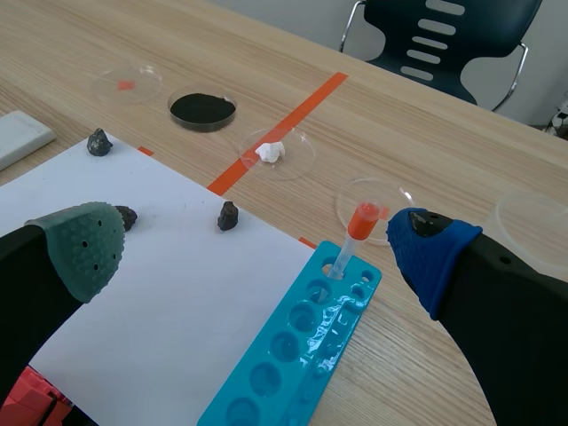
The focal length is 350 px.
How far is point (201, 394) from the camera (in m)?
0.251
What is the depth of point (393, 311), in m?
0.310
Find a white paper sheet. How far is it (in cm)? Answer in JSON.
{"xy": [145, 355], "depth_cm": 26.4}
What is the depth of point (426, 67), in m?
1.159
